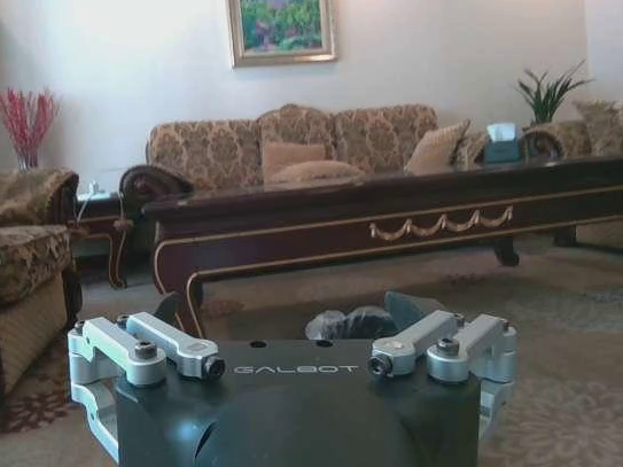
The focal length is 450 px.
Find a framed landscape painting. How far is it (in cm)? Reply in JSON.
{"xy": [282, 24], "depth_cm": 338.4}
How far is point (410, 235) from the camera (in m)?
1.312
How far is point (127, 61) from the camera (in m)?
3.242
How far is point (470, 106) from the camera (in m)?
3.623
